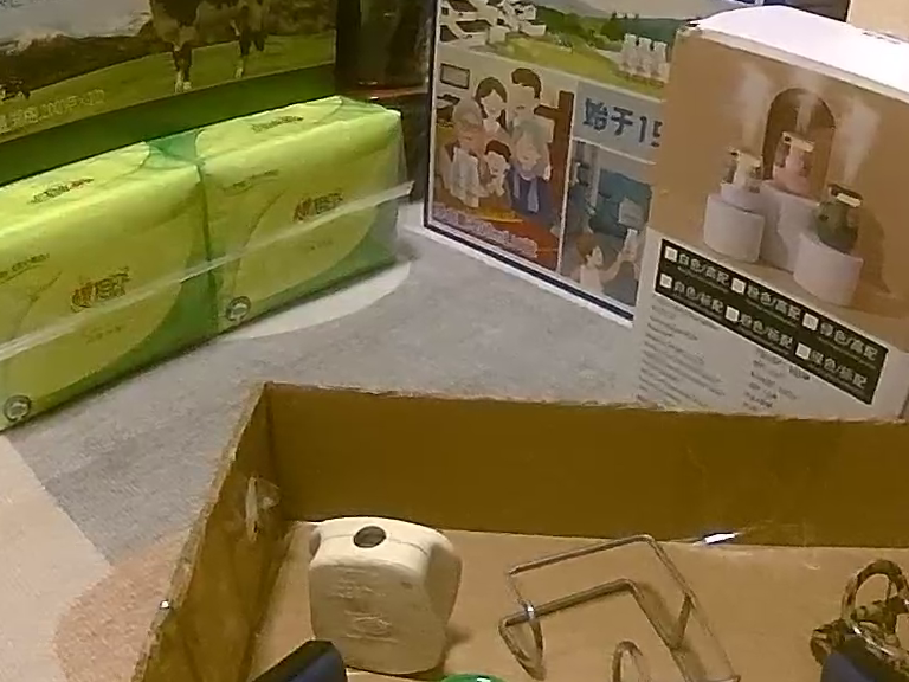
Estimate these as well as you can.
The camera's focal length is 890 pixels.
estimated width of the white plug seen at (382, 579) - 4.4 cm.
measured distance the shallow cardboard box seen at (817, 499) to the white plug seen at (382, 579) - 16.9 cm.
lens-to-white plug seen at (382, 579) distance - 24.7 cm.
